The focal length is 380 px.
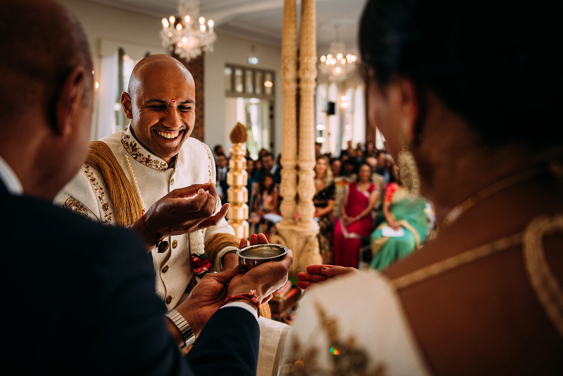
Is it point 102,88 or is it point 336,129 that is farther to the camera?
point 336,129

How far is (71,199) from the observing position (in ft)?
4.31

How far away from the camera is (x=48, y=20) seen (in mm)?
590

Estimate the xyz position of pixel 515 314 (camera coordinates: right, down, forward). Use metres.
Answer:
(0.29, 0.16, 0.47)

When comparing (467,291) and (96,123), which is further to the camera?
(96,123)

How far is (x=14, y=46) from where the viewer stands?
21.8 inches

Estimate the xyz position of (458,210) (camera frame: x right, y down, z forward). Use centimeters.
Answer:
(28, 4, 60)

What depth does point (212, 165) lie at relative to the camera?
1.88 meters

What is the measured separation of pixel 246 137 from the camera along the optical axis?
2643 mm

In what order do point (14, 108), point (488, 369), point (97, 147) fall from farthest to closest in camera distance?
point (97, 147) → point (14, 108) → point (488, 369)

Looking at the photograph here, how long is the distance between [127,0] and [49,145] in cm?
839

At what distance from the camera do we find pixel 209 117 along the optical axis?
32.4ft

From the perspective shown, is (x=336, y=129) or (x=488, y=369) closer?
(x=488, y=369)

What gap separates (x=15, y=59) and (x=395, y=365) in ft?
2.29

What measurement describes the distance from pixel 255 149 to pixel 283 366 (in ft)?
38.8

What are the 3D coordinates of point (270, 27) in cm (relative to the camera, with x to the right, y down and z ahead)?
(-30, -432, 1019)

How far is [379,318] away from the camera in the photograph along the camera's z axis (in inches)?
21.0

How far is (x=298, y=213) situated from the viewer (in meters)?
4.26

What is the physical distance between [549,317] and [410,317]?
0.16 metres

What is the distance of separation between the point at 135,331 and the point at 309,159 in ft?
12.3

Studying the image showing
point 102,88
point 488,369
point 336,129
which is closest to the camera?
point 488,369

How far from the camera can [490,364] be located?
475 mm

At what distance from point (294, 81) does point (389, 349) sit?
3.90 meters
